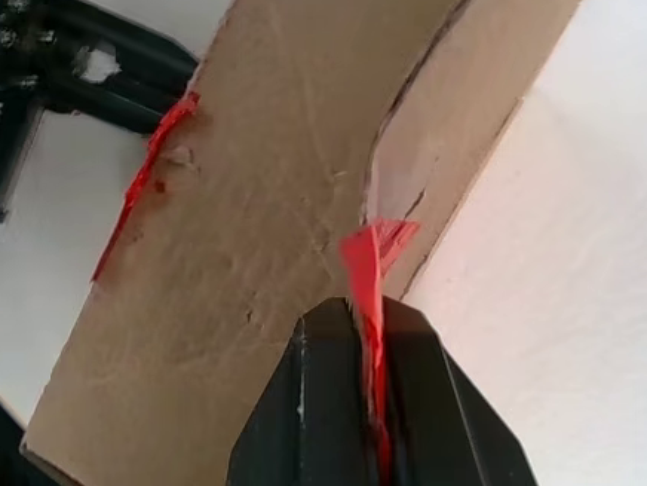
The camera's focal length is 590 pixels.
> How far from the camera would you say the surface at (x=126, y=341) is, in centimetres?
11.1 centimetres.
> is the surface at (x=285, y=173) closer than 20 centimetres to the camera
Yes.
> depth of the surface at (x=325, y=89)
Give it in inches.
4.1 inches.
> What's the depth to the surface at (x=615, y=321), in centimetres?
20.3 centimetres.
